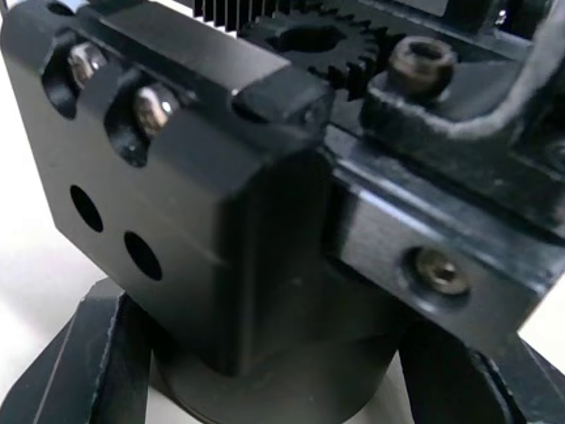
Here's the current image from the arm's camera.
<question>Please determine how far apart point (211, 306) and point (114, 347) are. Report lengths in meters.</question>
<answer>0.020m</answer>
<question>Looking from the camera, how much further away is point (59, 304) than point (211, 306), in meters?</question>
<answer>0.046m</answer>
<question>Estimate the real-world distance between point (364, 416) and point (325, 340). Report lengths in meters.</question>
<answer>0.038m</answer>
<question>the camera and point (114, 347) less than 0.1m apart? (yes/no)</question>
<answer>yes</answer>
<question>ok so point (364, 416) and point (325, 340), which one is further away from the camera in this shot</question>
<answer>point (364, 416)</answer>
